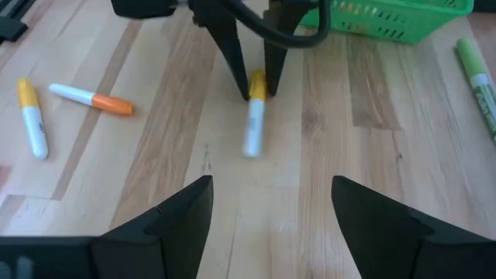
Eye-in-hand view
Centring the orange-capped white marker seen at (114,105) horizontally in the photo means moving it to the right.
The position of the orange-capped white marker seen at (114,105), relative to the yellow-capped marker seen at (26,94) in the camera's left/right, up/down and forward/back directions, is 8 cm to the right, 1 cm down and 1 cm back.
